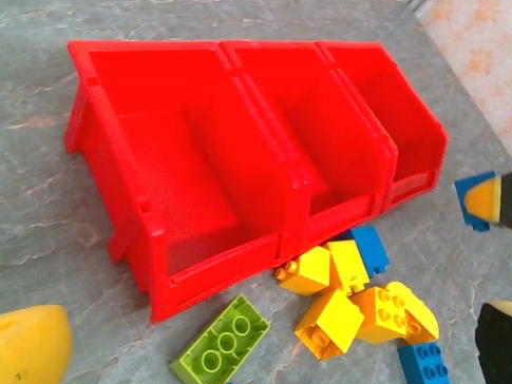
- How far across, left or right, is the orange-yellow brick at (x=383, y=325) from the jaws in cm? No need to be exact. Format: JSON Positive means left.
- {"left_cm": -9}
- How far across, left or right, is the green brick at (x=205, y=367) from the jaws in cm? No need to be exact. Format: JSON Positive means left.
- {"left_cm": 4}
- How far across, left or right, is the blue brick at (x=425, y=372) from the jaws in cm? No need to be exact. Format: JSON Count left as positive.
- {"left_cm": -13}
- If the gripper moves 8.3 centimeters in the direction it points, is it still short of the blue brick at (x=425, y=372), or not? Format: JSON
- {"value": true}
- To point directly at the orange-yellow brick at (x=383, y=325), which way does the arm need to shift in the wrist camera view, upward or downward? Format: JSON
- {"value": "down"}
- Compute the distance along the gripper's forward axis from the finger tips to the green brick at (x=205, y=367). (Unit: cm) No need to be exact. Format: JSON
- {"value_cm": 11}
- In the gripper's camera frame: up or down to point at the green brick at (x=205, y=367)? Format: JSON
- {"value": "down"}
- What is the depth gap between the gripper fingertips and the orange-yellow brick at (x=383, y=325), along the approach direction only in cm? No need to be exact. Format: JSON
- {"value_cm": 17}
